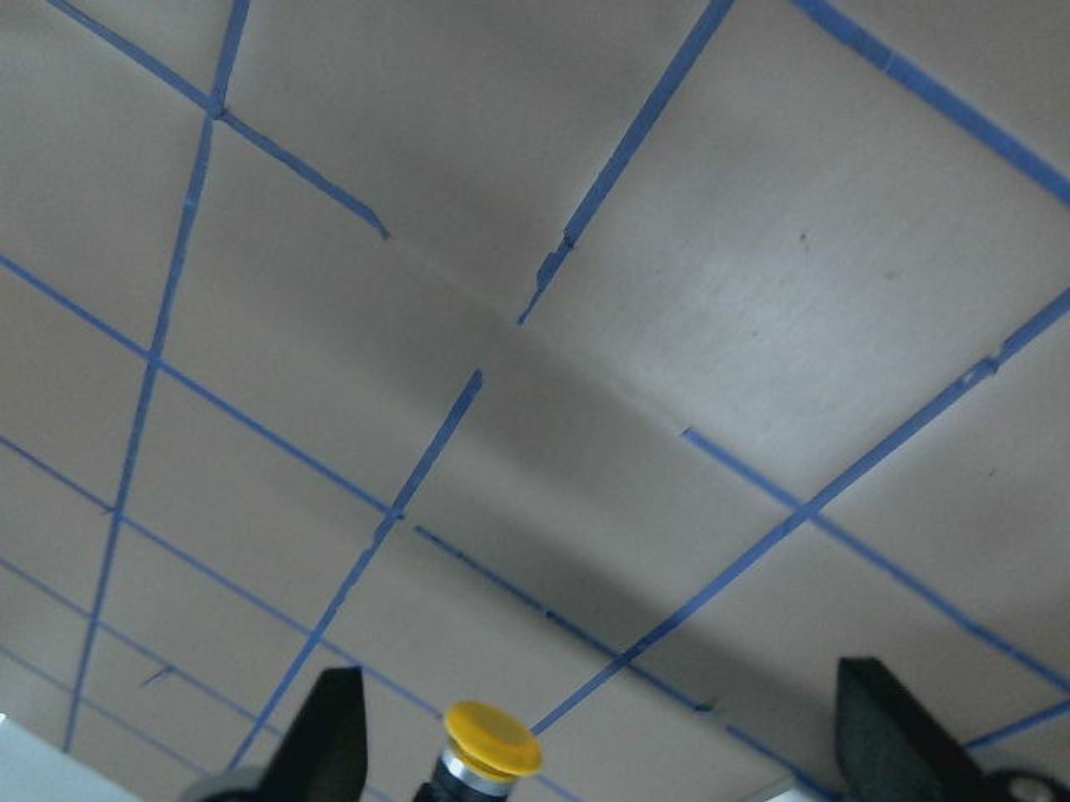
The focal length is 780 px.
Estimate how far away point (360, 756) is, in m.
0.143
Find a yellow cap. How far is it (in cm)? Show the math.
Position in the image: (495, 744)
Edge pixels: (445, 719), (539, 766)
Apparent size = √((539 − 445)² + (766 − 719)²) = 105 px
Real size ≈ 5.1 cm
Distance from the camera = focal length × real size ÷ apparent size = 780 × 5.1 ÷ 105 = 37.9 cm
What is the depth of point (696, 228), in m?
0.452
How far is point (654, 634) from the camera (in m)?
0.653
